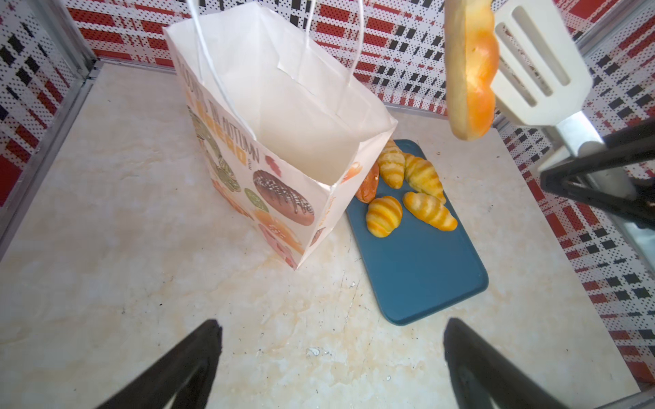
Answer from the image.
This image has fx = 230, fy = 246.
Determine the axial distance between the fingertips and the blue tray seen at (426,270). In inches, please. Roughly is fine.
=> Approx. 12in
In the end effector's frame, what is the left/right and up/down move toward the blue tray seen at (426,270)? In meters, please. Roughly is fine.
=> Right: 0.19m, then down: 0.24m
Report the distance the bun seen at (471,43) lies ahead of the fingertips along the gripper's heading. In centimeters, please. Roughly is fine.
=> Approx. 10cm
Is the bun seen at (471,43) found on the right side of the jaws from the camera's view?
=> Yes
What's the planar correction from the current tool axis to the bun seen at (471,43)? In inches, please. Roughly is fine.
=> Right: 3in, then up: 4in
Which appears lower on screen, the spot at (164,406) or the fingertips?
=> The spot at (164,406)
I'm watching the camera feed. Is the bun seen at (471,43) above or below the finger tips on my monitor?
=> Above
